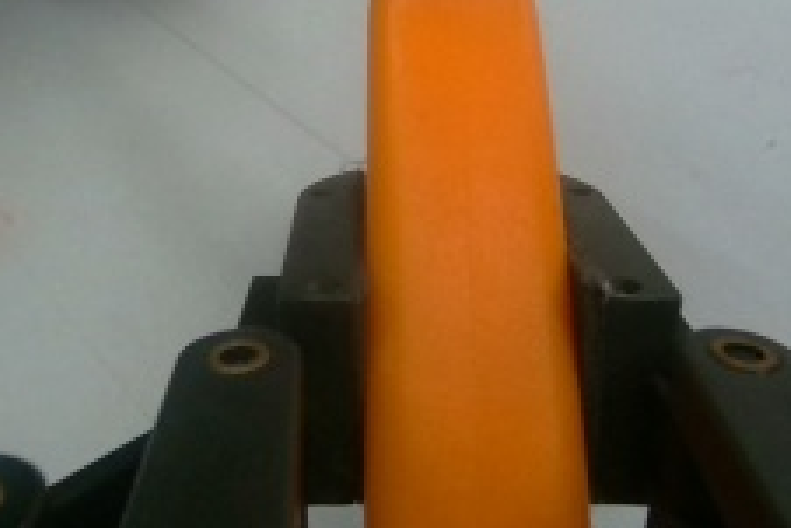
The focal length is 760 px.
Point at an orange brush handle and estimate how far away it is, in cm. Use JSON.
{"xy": [477, 487], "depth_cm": 7.3}
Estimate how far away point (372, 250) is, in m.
0.087
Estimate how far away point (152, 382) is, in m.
0.199
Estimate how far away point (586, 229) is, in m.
0.089
